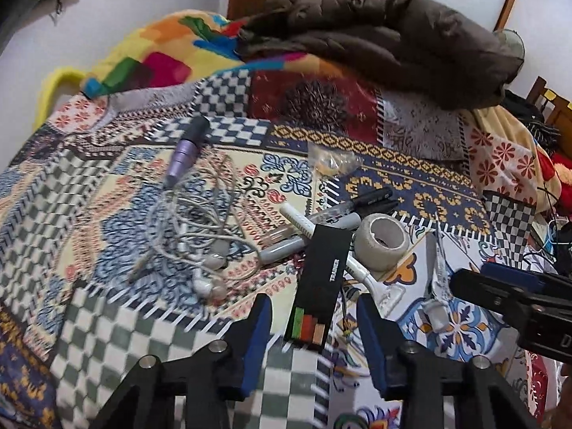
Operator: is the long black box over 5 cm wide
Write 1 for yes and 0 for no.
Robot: 0
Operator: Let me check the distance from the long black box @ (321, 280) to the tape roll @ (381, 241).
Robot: about 5.8 cm
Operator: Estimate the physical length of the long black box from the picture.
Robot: about 7.6 cm
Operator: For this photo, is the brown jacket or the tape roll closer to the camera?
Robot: the tape roll
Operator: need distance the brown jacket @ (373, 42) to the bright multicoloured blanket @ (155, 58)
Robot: about 44.9 cm
